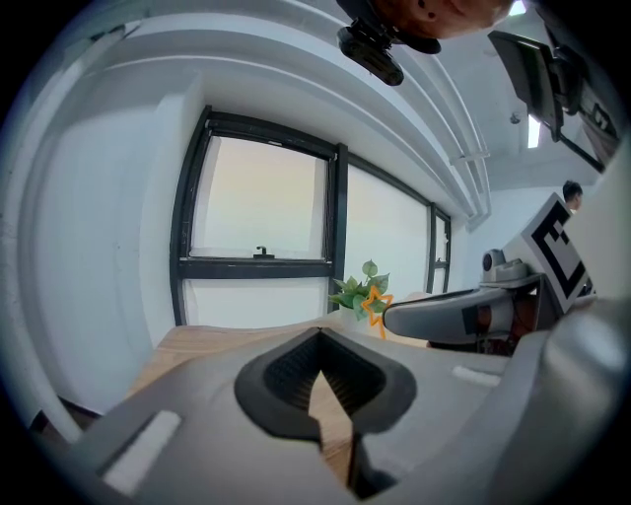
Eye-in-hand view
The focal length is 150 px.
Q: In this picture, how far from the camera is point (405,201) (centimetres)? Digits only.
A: 139.5
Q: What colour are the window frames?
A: The window frames are black.
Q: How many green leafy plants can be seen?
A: There is one green leafy plant.
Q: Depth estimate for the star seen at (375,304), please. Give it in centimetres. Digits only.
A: 37.0
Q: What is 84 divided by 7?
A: It is 12.
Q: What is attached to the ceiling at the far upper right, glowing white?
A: Ceiling lights
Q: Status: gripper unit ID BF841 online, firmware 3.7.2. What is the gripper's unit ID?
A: The gripper's unit ID is BF841.
